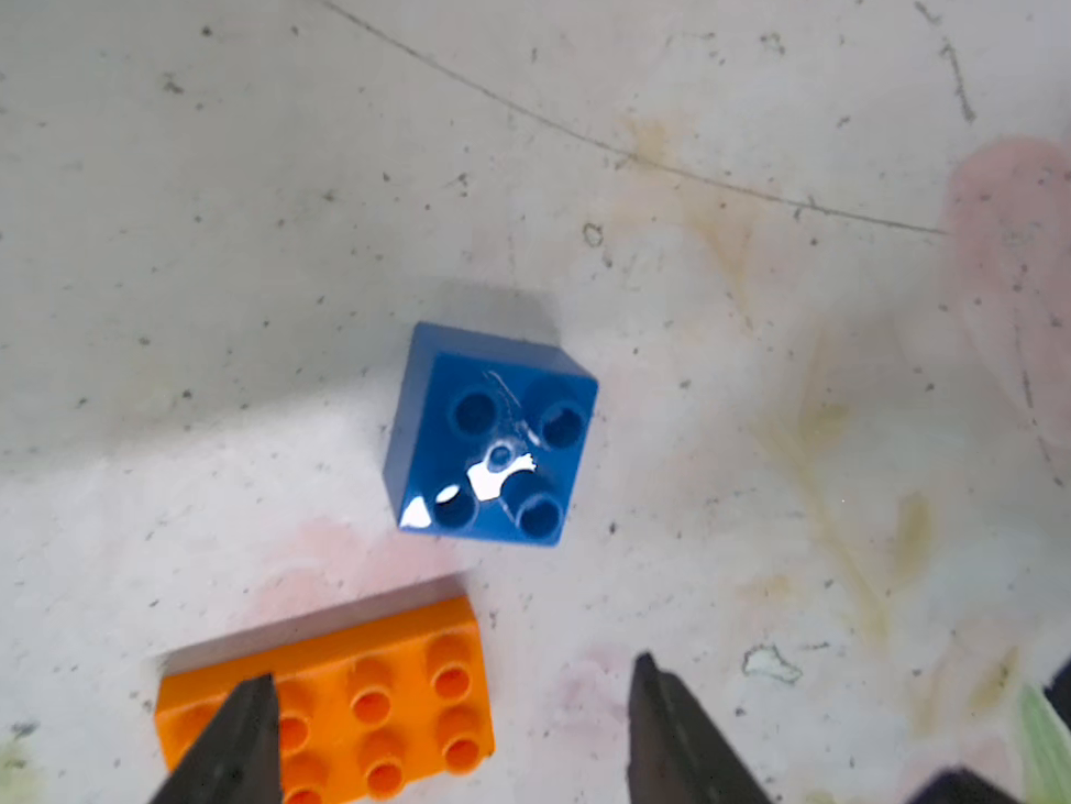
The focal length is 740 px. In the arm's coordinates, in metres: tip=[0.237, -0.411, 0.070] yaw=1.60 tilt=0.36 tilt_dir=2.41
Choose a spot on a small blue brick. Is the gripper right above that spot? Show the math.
Small blue brick: at (497, 399)
Where the gripper would land: (385, 506)
Offset right in the image ≈ 0.016 m
Offset up in the image ≈ 0.029 m
Image right, in the arm's axes = (cos(yaw), sin(yaw)) = (cos(1.60), sin(1.60)) = (-0.029, 1.000)
Image up, in the arm's axes = (-sin(yaw), cos(yaw)) = (-1.000, -0.029)
Move = offset right × image right + offset up × image up = 0.016 × (-0.029, 1.000) + 0.029 × (-1.000, -0.029) = (-0.029, 0.015) m
Target = tip + move = (0.237, -0.411) + (-0.029, 0.015) = (0.208, -0.396) m
Length of the move = √((-0.029)² + 0.015²) = 0.033 m
Lined up (within 0.02 m)? 0.033 ≥ 0.02, so no
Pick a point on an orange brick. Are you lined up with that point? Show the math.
Orange brick: at (387, 720)
Where the gripper would land: (385, 506)
Offset right in the image ≈ -0.002 m
Offset up in the image ≈ -0.039 m
Image right, in the arm's axes = (cos(yaw), sin(yaw)) = (cos(1.60), sin(1.60)) = (-0.029, 1.000)
Image up, in the arm's axes = (-sin(yaw), cos(yaw)) = (-1.000, -0.029)
Move = offset right × image right + offset up × image up = -0.002 × (-0.029, 1.000) + (-0.039) × (-1.000, -0.029) = (0.039, -0.001) m
Target = tip + move = (0.237, -0.411) + (0.039, -0.001) = (0.276, -0.412) m
Length of the move = √(0.039² + (-0.001)²) = 0.039 m
Lined up (within 0.02 m)? 0.039 ≥ 0.02, so no
